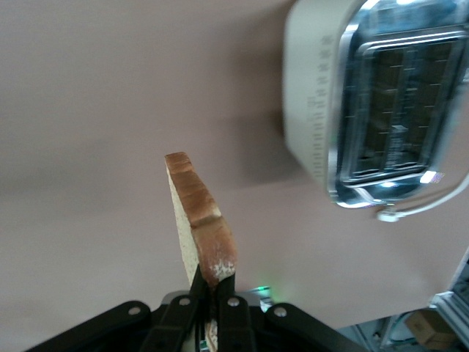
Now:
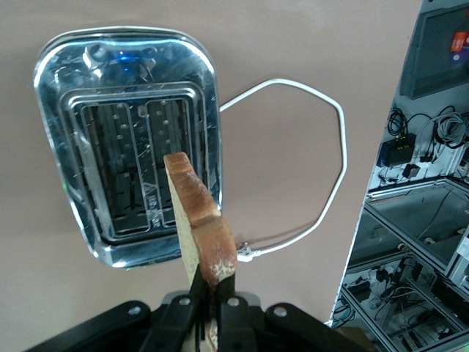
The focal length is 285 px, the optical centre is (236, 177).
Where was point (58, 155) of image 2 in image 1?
[343, 97]
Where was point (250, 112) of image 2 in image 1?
hidden
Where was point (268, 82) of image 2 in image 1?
hidden
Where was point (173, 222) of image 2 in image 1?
[399, 165]
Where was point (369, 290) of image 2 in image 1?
hidden
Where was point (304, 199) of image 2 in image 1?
[451, 162]
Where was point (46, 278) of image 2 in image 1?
hidden
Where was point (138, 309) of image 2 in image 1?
on the gripper
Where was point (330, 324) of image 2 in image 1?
[448, 297]
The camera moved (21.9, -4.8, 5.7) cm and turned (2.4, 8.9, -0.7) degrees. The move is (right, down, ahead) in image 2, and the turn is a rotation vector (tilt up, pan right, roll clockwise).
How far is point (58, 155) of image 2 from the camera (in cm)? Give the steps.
In image 1: (343, 97)
Lens distortion: small
Without the rotation = (343, 97) rotated by (-2.4, -8.9, 0.7) degrees = (295, 114)
Parallax in x = 295 − 58 = 237 px
Pixels from centre = 295 − 236 = 59 px
Depth = (focal length × move right − pixels from centre × move ahead) / parallax = (285 × 21.9 − 59 × 5.7) / 237 = (6241.5 − 336.3) / 237 = 5905.2 / 237 = 24.9 cm
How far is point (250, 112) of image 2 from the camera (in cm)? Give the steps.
In image 1: hidden, so can't triangulate
Depth by eye ≈ 48.2 cm
